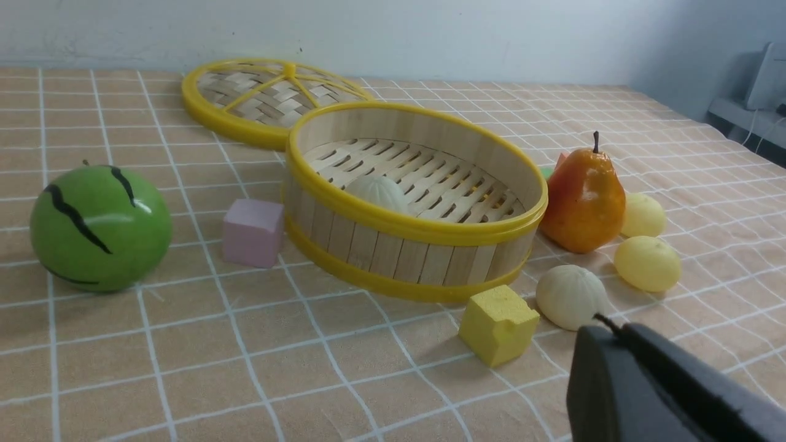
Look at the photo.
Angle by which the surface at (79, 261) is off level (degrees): 89
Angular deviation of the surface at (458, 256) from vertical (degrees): 3
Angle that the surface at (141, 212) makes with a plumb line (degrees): 37
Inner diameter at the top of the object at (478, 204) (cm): 21.3
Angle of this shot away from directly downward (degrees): 59
